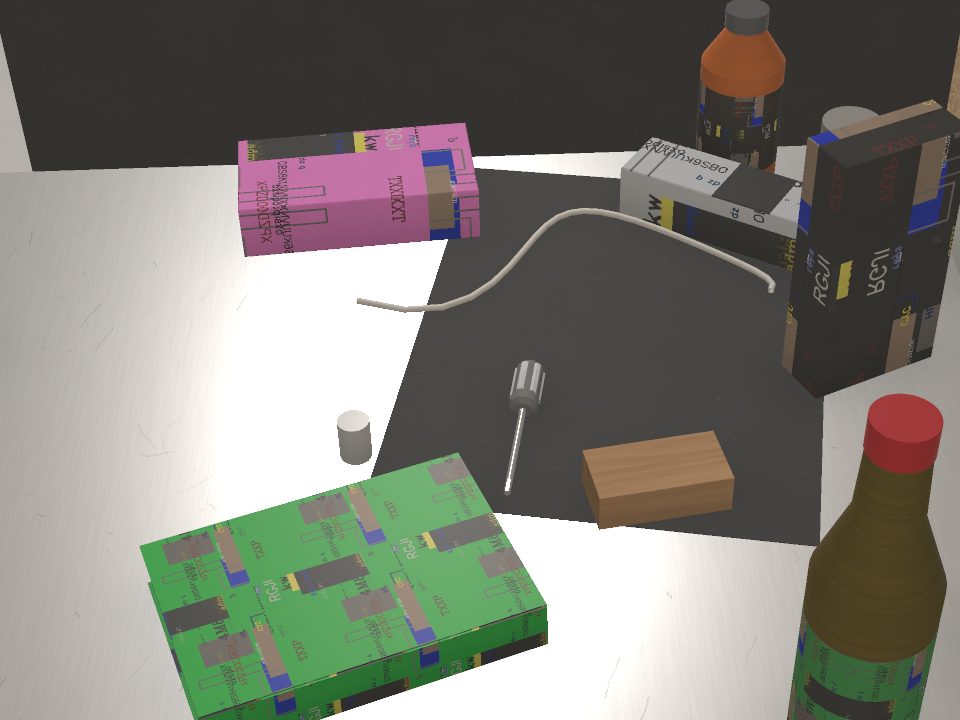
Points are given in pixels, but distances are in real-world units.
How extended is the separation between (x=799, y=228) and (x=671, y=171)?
189 mm

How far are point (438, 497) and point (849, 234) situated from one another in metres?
0.280

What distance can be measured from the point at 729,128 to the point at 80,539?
0.535 metres

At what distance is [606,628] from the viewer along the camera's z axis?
90.0cm

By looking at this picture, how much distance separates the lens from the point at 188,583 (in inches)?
35.11

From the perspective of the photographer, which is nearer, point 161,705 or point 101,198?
point 161,705

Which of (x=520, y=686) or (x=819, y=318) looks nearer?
(x=520, y=686)

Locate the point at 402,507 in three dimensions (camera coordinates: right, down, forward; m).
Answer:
(-0.043, 0.082, 0.932)

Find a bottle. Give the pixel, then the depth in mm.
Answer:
(876, 580), 709 mm

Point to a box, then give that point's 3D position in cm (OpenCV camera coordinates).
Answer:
(356,189), at (-8.6, -11.8, 116.1)

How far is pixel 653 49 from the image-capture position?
1.578m

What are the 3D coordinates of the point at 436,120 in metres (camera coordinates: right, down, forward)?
(-0.042, -0.232, 1.622)

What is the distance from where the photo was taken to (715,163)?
1172 millimetres

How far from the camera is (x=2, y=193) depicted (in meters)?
1.242

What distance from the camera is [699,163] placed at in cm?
117.3

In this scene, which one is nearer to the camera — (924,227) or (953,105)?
(924,227)

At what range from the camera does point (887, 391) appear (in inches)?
41.05

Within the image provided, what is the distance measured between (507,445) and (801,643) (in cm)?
29.3

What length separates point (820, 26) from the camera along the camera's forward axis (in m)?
1.565
